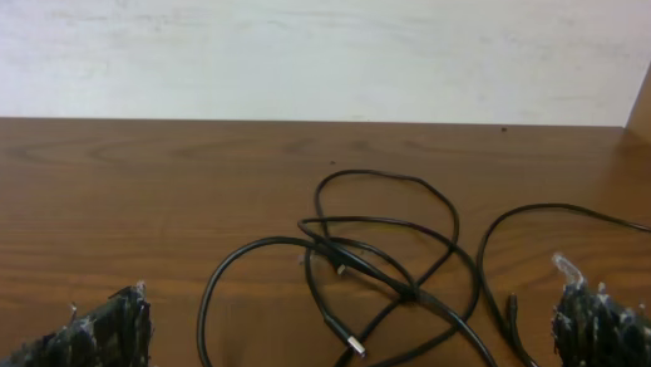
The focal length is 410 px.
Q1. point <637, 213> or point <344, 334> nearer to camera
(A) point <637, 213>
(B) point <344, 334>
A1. (B)

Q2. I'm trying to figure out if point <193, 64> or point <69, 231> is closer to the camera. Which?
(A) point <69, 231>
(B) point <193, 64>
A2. (A)

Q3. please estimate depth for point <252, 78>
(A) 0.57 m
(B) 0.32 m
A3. (A)

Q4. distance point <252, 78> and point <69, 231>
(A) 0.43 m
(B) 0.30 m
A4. (B)

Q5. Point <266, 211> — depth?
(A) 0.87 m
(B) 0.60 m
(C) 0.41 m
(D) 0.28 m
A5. (C)

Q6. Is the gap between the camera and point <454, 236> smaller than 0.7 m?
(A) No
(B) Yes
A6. (B)

